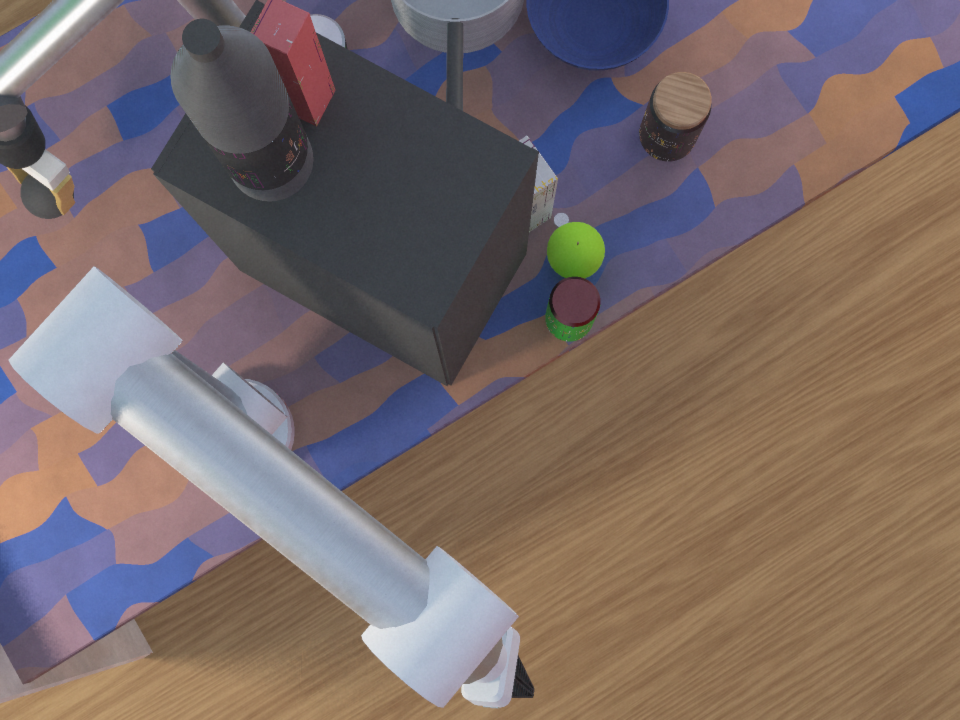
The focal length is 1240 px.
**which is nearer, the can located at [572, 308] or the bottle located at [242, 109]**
The bottle.

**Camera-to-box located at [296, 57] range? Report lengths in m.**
Roughly 1.12 m.

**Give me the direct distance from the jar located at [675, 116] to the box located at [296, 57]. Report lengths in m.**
Roughly 0.64 m.

